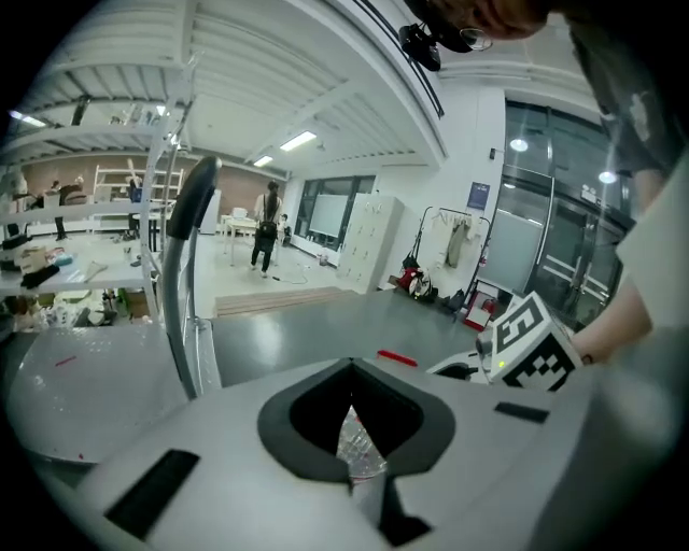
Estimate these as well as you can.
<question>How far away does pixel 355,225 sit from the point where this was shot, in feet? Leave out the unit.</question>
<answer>10.2</answer>
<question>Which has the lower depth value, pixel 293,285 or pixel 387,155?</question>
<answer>pixel 293,285</answer>
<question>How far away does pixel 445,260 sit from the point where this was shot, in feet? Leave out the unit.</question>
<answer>7.0</answer>
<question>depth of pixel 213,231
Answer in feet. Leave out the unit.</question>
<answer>13.9</answer>
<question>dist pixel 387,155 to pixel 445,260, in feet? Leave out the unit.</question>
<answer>8.2</answer>
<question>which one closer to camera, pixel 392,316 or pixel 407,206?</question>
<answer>pixel 392,316</answer>
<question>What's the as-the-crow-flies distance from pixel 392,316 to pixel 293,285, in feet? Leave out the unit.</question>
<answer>5.3</answer>
